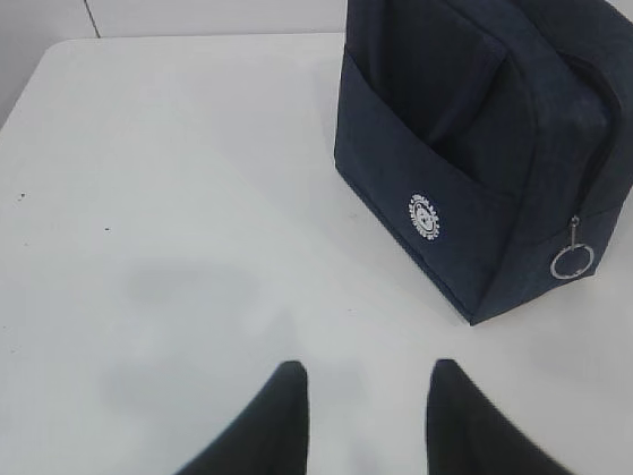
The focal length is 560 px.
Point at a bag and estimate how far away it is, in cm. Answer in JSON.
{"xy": [498, 124], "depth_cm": 30.3}
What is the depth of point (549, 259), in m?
0.36
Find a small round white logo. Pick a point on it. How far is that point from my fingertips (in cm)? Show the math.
Where the fingertips would meet: pixel (367, 400), depth ≈ 12.0 cm
Small round white logo: pixel (426, 220), depth ≈ 38.8 cm
Forward = object depth − fingertip depth = 38.8 − 12.0 = 26.8 cm
Right of the fingertips ≈ 4.6 cm
Down from the fingertips ≈ -5.5 cm
Straight-line distance = √(forward² + right² + down²) = √(26.8² + 4.6² + (-5.5)²) = 27.7 cm
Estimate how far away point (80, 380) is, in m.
0.37
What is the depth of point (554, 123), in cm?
28.3
